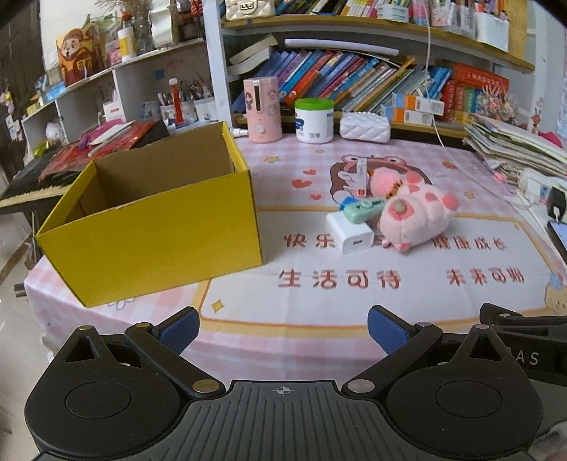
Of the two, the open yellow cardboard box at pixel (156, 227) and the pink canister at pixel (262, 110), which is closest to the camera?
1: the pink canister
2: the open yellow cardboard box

2

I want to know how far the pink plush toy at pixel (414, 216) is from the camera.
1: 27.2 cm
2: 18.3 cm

1

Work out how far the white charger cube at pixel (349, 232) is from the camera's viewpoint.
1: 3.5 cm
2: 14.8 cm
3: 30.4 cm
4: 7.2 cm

3

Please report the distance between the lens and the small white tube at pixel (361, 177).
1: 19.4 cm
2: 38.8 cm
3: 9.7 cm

2

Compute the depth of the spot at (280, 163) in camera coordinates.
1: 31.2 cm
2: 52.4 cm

2

